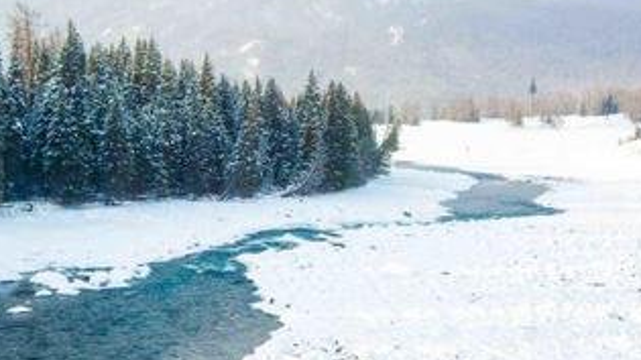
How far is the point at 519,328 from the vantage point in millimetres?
31428

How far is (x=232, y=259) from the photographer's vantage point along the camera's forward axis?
5301 centimetres

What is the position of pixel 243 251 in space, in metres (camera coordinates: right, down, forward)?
(-5.57, 5.10, 56.56)

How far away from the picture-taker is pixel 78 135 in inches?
3032

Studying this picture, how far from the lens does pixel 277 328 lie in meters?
33.7

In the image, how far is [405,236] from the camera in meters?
60.7

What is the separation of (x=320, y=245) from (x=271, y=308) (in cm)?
2032

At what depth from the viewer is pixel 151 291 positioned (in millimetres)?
41984

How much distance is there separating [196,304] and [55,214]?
37.2m

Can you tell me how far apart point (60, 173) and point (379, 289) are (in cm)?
4713

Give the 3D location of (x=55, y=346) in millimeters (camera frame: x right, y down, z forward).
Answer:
(-10426, 6600, 30304)

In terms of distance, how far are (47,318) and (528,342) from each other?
20.4 meters

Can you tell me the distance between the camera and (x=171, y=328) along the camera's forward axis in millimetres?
33881

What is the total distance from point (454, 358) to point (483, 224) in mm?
41700

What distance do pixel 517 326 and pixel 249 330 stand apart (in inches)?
421

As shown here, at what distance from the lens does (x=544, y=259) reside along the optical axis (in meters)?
47.5

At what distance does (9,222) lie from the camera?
210ft

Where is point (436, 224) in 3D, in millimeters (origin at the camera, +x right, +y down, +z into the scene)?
(9858, 3922, 71064)
